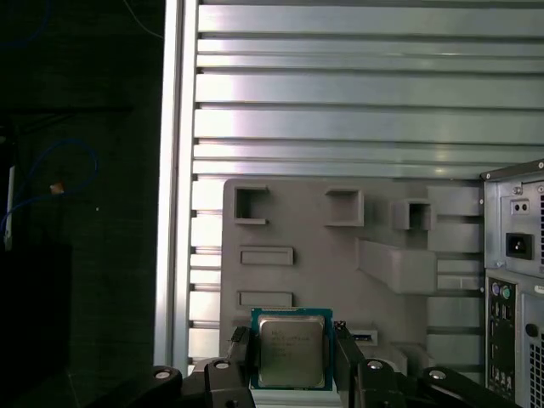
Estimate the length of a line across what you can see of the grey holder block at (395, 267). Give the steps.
True size ≈ 2.8 cm
Endpoints: (392, 290), (399, 248)
Size in pixels = sqrt((399 - 392)^2 + (290 - 248)^2) = 43 px
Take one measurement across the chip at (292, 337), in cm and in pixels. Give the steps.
True size ≈ 3.5 cm
Endpoints: (292, 308), (292, 388)
Size in pixels = 388 - 308 = 80 px
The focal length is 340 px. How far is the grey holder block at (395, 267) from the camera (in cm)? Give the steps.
Distance = focal length * true size / size in pixels = 340 * 2.8 / 43 = 22.1 cm
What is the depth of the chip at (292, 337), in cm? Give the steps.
Distance = focal length * true size / size in pixels = 340 * 3.5 / 80 = 14.9 cm
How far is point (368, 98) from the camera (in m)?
0.368
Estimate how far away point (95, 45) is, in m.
1.269
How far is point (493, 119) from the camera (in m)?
0.363
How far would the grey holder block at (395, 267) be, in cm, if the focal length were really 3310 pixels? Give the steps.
Distance = focal length * true size / size in pixels = 3310 * 2.8 / 43 = 215.5 cm
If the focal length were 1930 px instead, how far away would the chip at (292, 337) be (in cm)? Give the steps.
Distance = focal length * true size / size in pixels = 1930 * 3.5 / 80 = 84.4 cm
